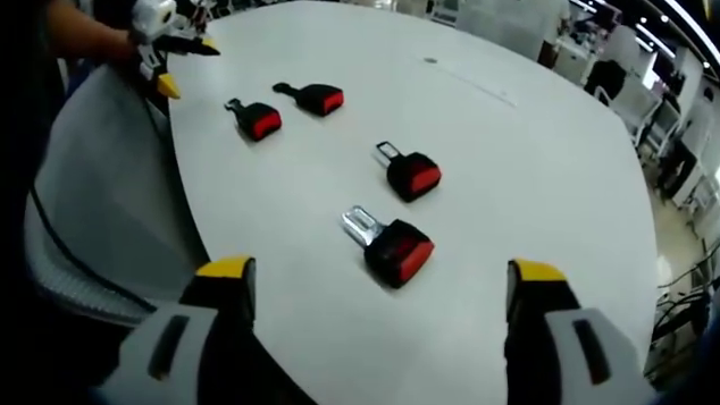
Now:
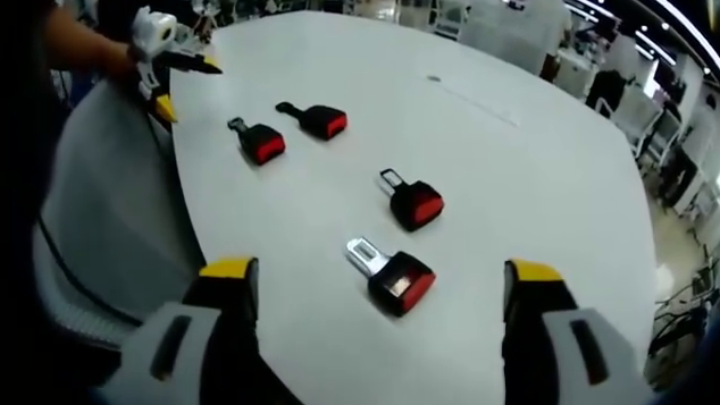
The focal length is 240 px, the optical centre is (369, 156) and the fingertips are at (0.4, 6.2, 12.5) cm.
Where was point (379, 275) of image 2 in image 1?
[376, 244]
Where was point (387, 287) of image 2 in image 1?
[384, 256]
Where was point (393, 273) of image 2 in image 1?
[390, 242]
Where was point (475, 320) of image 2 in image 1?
[476, 294]
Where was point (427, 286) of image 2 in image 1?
[425, 256]
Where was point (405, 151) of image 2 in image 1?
[402, 126]
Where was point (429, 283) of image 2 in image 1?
[428, 252]
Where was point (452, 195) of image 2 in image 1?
[449, 169]
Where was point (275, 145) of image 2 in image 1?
[271, 121]
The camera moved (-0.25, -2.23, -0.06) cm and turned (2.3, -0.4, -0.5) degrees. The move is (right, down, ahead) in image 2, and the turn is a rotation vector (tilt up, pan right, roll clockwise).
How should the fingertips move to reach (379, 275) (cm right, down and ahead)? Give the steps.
Match in image 1: (376, 244)
Lens distortion: too large to triangulate
Depth ≈ 19.4 cm
Right of the camera ≈ 0.9 cm
Down from the camera ≈ 10.5 cm
From the fingertips = (right, down, depth) - fingertips = (0.9, 10.5, 19.4) - (0.4, 6.2, 12.5) = (0.5, 4.3, 6.9) cm
Between the fingers? no
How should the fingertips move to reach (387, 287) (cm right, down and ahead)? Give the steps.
Match in image 1: (384, 256)
Lens distortion: too large to triangulate
Depth ≈ 18.3 cm
Right of the camera ≈ 1.5 cm
Down from the camera ≈ 11.2 cm
From the fingertips = (right, down, depth) - fingertips = (1.5, 11.2, 18.3) - (0.4, 6.2, 12.5) = (1.1, 5.0, 5.8) cm
Between the fingers? no
